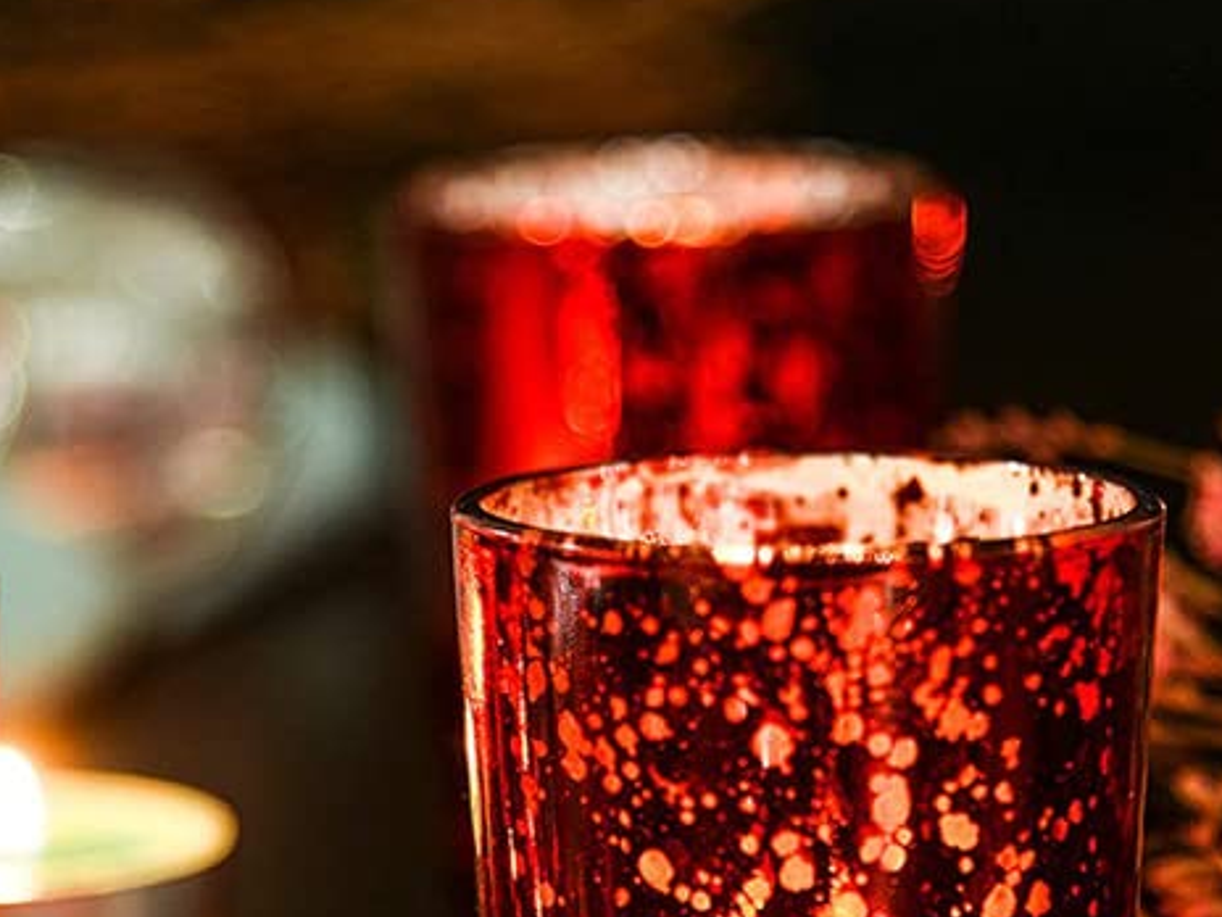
Depth estimate for the lit tea light candle at [93, 889], please. Measure in centimeters.
50.5
Estimate, in the real 3D scene, the distance from the glass rim at [791, 557] to the red mercury glass votive holder at [804, 915]. Measure in centimeters.
2.7
Looking at this photo, what's the depth of the candle flame at [9, 823] (centimeters)?
53.9
distance from camera to the spot at pixel [1183, 902] (centimeters)?
47.9
Please tell me the depth of the glass rim at [791, 557] as seen from the camera. Measure in centimeters.
39.9
